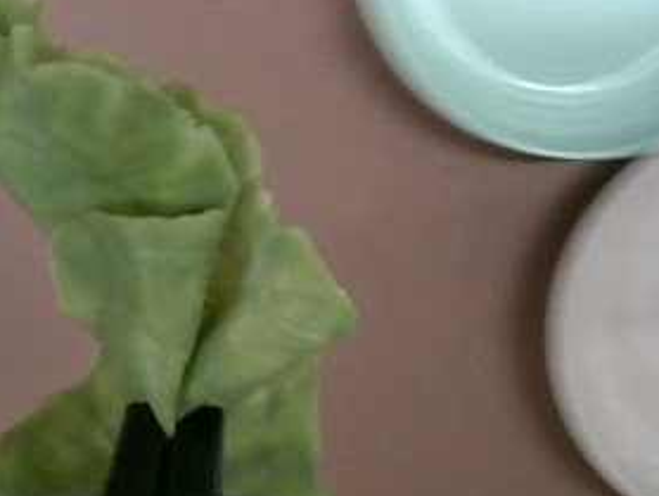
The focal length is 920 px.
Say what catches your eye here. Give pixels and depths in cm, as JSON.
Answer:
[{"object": "lettuce", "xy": [141, 236], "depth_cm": 14.2}]

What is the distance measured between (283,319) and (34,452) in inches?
1.89

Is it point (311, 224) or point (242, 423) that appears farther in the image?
point (311, 224)

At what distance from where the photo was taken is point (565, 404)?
1.437 feet

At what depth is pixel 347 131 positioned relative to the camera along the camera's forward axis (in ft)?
1.40

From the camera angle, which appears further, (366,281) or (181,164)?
(366,281)

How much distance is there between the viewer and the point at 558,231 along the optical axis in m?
0.45

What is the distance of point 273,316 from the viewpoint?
153mm

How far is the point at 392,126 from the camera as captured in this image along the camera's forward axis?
42.9 centimetres

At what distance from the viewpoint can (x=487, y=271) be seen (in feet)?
1.47

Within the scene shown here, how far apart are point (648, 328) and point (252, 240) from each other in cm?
34.5

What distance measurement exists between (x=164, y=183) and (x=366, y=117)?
0.28 metres

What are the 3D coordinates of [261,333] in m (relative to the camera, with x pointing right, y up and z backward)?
(-0.011, -0.014, -0.153)

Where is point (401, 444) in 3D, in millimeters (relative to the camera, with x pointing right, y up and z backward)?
(33, -93, -462)

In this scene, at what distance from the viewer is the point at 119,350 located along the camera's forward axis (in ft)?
0.49

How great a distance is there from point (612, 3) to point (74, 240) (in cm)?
34.0

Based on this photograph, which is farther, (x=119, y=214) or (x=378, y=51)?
(x=378, y=51)

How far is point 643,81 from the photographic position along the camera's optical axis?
0.43 m
